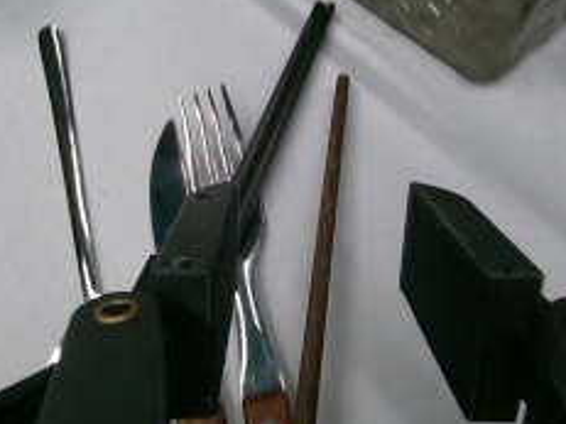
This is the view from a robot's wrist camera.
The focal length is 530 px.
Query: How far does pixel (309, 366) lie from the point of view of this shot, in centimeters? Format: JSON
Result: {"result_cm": 15.8}
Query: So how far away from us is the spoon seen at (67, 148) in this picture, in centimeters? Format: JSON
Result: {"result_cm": 20.6}
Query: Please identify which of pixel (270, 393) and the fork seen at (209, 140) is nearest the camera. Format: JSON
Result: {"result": "pixel (270, 393)"}
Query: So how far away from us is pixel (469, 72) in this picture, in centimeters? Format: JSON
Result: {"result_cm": 20.1}
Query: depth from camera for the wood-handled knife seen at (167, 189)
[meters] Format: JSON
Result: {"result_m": 0.192}
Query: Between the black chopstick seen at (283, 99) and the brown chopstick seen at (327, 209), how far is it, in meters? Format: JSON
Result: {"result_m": 0.048}
